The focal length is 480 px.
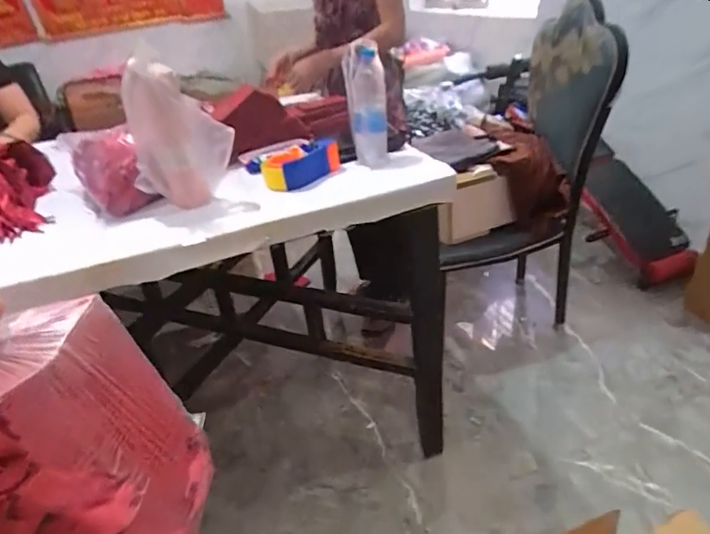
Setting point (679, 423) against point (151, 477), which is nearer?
point (151, 477)

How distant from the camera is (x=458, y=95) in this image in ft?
8.617

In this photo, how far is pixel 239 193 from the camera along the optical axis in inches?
43.24

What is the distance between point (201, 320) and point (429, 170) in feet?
3.185

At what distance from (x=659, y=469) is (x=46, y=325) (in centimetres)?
153.5

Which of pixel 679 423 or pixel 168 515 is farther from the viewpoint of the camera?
pixel 679 423

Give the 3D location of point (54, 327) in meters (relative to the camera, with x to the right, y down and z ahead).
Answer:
(-0.241, 0.049, 0.389)

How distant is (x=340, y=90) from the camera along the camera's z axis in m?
1.442

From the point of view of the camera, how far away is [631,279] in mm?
2095

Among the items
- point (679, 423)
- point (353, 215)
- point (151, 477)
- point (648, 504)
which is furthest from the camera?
point (679, 423)

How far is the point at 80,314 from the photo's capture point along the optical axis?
409 millimetres

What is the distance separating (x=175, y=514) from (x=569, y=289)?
198.4 cm

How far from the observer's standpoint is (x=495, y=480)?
4.507 ft

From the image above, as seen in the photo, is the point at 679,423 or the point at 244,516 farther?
the point at 679,423

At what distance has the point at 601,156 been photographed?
2.280 m

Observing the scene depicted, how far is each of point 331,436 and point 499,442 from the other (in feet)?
1.725

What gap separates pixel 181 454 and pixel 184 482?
0.025 metres

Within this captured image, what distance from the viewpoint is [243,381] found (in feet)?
6.383

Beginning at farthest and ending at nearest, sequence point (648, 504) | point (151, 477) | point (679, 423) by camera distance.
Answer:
point (679, 423) → point (648, 504) → point (151, 477)

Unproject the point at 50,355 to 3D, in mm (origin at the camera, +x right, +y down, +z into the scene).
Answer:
(-230, 67, 366)

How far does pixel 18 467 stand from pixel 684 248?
244.7 centimetres

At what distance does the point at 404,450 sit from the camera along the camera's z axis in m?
1.490

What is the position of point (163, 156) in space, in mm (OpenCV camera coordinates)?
(-353, -205, 891)
